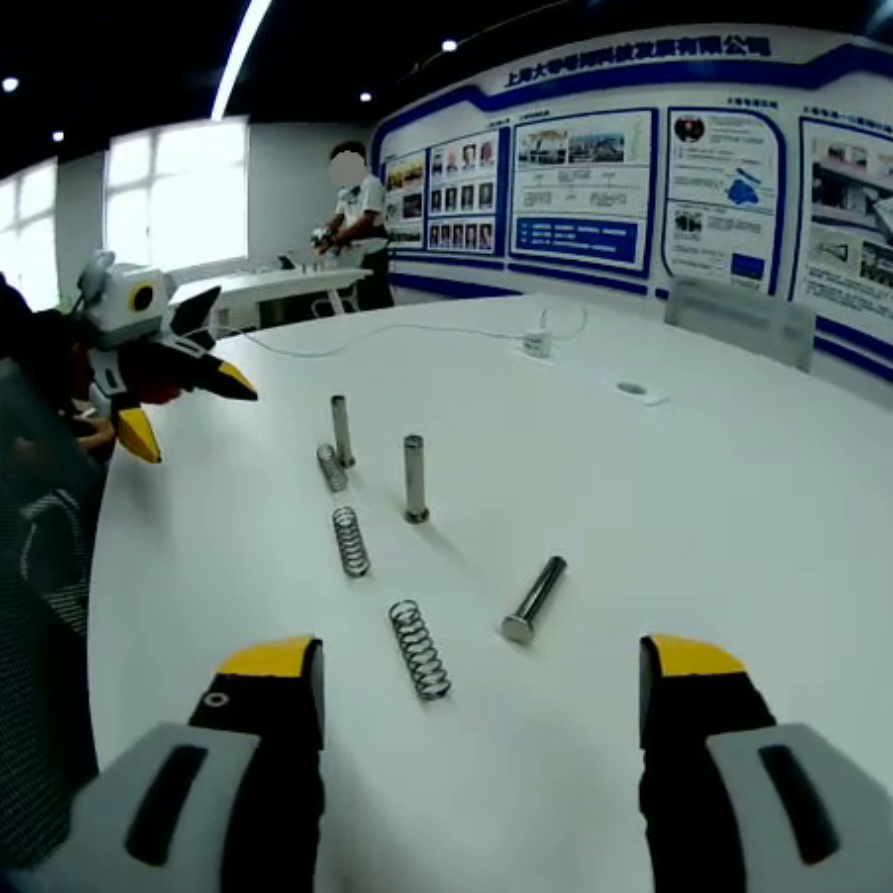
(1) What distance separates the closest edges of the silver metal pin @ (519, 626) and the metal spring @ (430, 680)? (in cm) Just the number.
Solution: 3.2
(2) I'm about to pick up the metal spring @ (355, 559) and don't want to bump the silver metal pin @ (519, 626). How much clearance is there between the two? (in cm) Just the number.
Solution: 8.5
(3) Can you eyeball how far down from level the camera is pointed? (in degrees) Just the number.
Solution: 29
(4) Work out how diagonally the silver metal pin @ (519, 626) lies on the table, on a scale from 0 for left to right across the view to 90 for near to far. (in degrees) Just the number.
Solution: 53
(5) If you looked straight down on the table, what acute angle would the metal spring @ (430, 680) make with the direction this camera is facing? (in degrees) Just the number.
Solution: 19
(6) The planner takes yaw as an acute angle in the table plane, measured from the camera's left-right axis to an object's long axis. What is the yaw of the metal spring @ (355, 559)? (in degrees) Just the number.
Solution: 69
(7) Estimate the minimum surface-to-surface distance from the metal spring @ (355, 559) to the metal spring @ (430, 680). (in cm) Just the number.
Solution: 3.1
